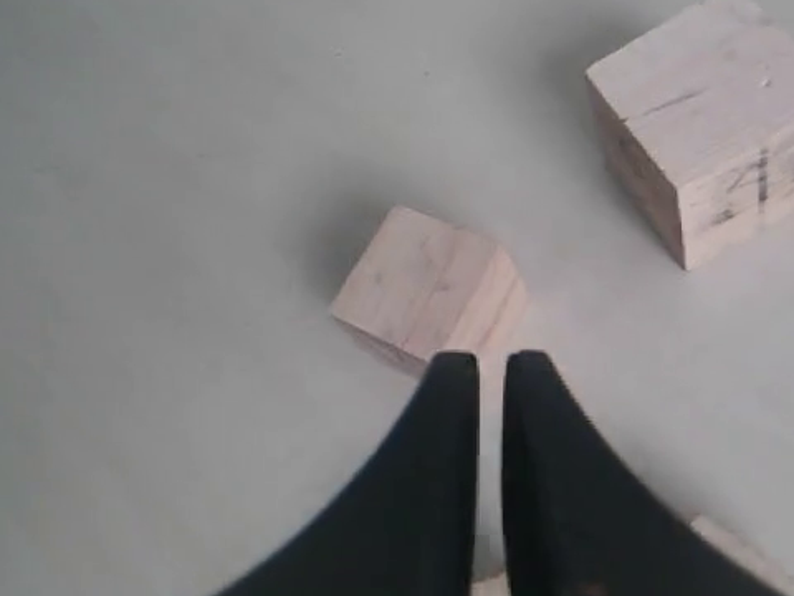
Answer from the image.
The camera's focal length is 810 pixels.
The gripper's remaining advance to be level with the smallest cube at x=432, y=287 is 20 centimetres.
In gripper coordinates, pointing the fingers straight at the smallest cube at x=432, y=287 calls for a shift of 2 centimetres to the left and 8 centimetres down.
